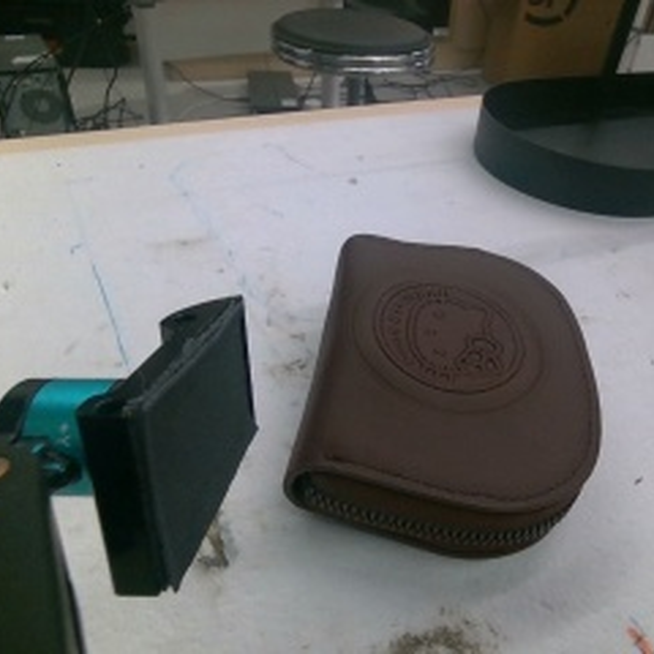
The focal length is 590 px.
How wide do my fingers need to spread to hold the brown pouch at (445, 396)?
About 8.4 cm.

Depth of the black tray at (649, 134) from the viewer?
About 46.5 cm.

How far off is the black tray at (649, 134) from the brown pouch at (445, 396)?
About 38.7 cm.

